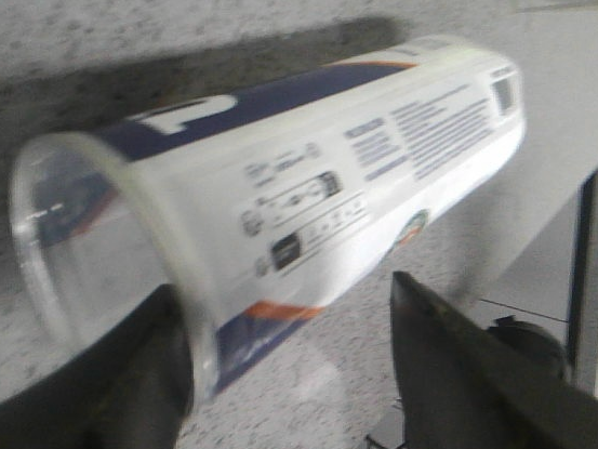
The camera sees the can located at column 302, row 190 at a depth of 5 in.
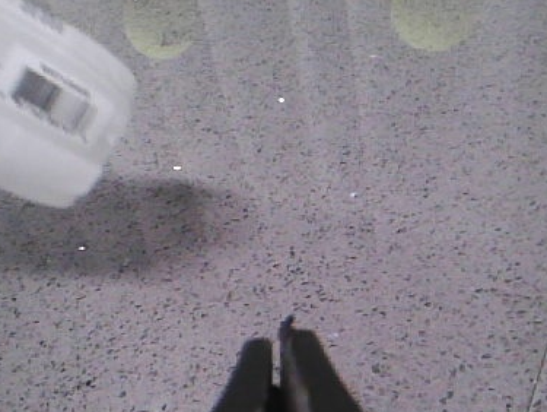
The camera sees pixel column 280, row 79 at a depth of 18 in.
